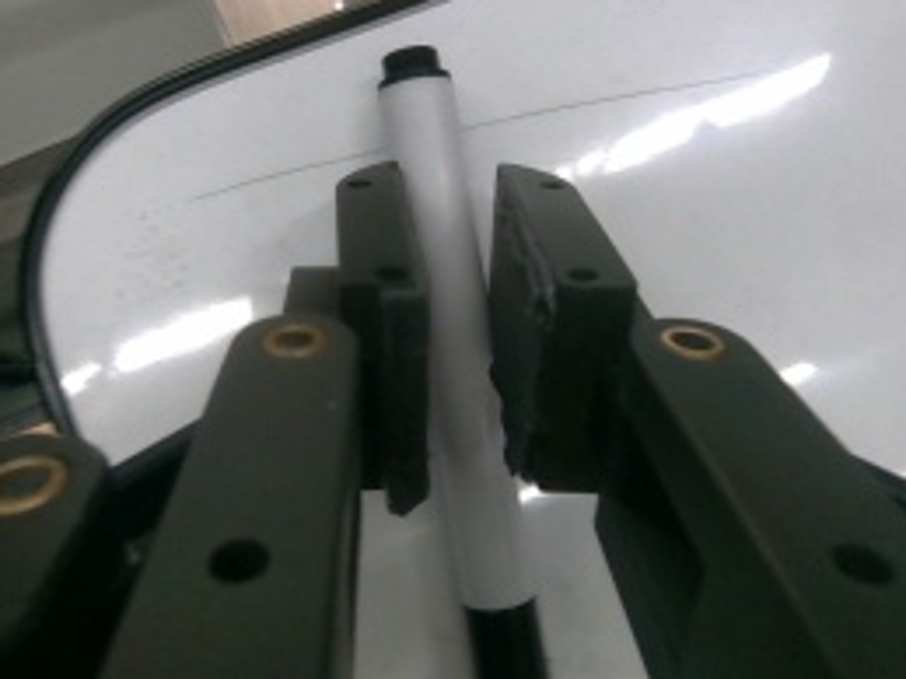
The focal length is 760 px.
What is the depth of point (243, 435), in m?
0.063
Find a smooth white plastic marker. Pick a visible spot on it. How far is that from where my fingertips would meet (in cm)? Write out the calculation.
Where the fingertips would meet: at (432, 268), depth ≈ 10.8 cm
Smooth white plastic marker: at (418, 92), depth ≈ 9.8 cm
Forward = object depth - fingertip depth = 9.8 - 10.8 = -1.0 cm
Right of the fingertips ≈ -0.2 cm
Down from the fingertips ≈ -2.2 cm
Straight-line distance = √(forward² + right² + down²) = √((-1.0)² + (-0.2)² + (-2.2)²) = 2.4 cm
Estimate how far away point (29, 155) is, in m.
1.435
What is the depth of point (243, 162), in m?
0.108
